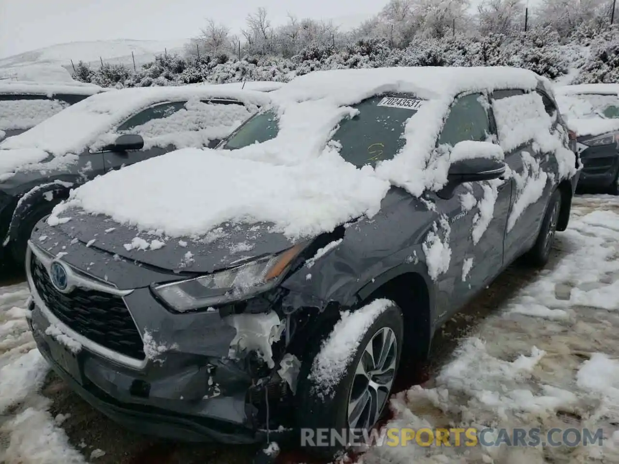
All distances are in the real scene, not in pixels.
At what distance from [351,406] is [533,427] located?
1.03 m

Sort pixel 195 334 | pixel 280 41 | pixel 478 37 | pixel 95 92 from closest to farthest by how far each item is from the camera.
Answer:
pixel 195 334
pixel 95 92
pixel 478 37
pixel 280 41

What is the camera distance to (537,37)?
67.4 feet

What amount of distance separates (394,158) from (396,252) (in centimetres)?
63

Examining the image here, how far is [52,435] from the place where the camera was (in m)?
2.38

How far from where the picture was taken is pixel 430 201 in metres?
2.54

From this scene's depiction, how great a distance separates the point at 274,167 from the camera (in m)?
2.74

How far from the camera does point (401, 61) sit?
2064cm

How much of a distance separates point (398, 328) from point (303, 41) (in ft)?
105

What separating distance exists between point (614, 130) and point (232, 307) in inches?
307

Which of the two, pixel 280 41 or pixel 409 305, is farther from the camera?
pixel 280 41

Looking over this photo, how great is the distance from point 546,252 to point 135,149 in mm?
3983

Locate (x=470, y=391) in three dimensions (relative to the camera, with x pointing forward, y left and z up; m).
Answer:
(2.71, -0.90, -0.89)

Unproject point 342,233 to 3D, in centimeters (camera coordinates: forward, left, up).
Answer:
(208, -14, -1)

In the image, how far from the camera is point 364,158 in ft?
8.86

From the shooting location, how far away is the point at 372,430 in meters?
2.40

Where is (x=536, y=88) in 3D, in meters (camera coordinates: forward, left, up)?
(4.26, -2.00, 1.26)

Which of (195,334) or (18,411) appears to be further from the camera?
(18,411)

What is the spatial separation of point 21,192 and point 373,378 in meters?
3.45

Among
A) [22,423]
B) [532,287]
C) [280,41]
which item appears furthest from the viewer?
[280,41]

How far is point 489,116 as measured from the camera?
132 inches

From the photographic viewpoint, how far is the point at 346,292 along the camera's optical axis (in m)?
1.98
